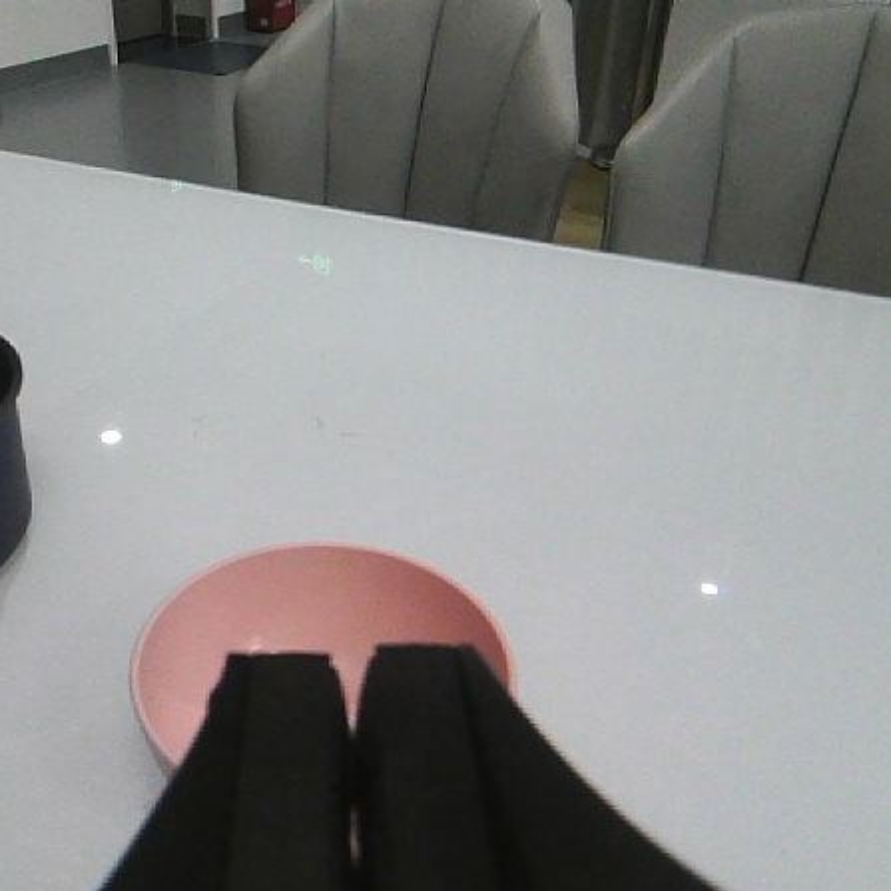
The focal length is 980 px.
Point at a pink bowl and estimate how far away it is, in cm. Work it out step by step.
Pixel: (331, 598)
Endpoints: (132, 680), (471, 597)
Apparent span = sqrt((471 - 132)^2 + (680 - 597)^2) = 349 px
Real span: about 13.3 cm
Depth = focal length * real span / apparent span = 980 * 13.3 / 349 = 37.3 cm
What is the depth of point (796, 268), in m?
1.208
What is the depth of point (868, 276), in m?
1.158
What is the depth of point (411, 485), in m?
0.546
